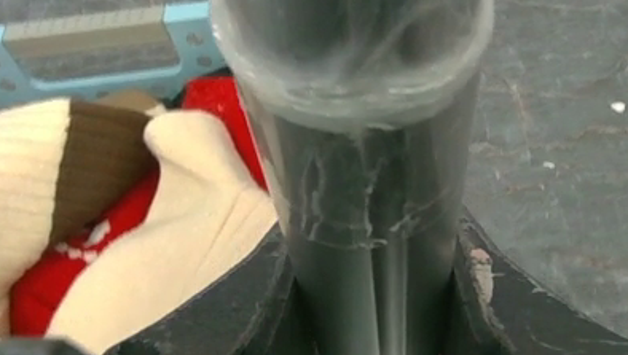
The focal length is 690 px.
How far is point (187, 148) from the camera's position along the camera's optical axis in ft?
0.823

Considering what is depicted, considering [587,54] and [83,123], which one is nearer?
[83,123]

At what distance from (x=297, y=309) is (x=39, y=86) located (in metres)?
0.311

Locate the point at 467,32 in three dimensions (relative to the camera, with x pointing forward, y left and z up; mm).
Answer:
(60, -14, 13)

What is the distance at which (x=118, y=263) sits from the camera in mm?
234

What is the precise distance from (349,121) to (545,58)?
354mm

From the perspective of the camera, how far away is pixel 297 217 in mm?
81

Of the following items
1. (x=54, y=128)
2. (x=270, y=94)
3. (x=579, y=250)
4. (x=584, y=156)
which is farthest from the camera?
(x=584, y=156)

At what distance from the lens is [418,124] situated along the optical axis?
6.5 cm

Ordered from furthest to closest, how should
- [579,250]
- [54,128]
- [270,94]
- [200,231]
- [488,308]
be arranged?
[579,250] > [54,128] > [200,231] > [488,308] > [270,94]

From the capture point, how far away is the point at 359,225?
7.8 cm

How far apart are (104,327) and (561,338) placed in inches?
6.78

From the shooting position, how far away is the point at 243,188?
23.9 centimetres

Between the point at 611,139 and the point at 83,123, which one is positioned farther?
the point at 611,139

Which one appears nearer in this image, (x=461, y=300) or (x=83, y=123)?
(x=461, y=300)

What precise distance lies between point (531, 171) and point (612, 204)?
0.043m

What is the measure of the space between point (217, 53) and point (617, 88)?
0.711 ft

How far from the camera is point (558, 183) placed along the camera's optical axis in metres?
0.340

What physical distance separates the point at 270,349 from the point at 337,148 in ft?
0.077

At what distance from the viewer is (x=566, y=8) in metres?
0.404

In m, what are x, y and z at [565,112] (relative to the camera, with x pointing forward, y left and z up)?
(0.363, -0.137, 0.036)

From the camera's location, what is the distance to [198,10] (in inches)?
13.20

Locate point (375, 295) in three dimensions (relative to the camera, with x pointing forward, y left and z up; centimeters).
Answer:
(8.9, -0.8, -1.5)
